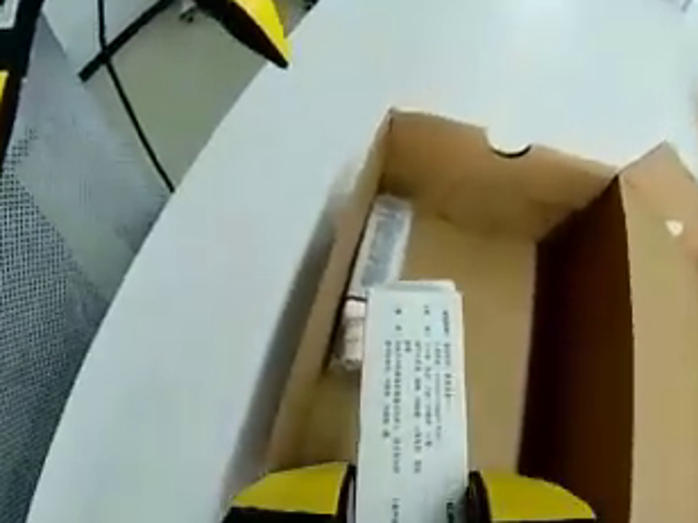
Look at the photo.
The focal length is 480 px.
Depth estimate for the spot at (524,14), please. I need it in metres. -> 0.548
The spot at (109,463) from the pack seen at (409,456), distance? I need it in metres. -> 0.223
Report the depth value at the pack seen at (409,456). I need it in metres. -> 0.105
